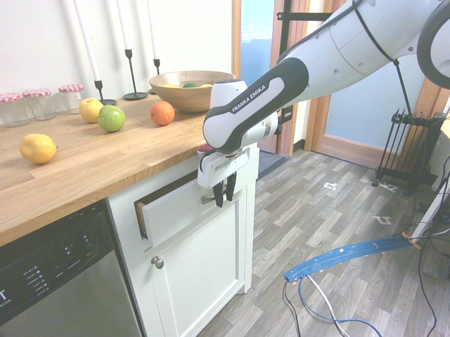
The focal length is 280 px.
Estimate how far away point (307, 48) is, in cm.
43.0
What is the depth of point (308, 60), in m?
0.426
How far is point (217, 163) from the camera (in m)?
0.691
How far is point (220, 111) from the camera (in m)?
0.536
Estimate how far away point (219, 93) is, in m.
0.630
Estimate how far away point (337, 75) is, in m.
0.424
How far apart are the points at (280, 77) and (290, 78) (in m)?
0.018
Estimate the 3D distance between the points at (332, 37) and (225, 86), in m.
0.269
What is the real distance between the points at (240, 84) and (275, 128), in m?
0.129
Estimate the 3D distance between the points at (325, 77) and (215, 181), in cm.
37.7
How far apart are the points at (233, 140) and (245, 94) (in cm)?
9.2
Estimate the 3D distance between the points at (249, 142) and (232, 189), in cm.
25.8
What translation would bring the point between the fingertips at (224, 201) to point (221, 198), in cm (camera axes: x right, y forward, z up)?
-1.0, -3.8, 1.5
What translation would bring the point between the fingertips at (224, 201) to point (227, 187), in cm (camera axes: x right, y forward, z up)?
0.8, -0.8, 4.2
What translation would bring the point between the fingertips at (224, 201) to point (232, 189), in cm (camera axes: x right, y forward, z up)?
2.3, -0.7, 3.8
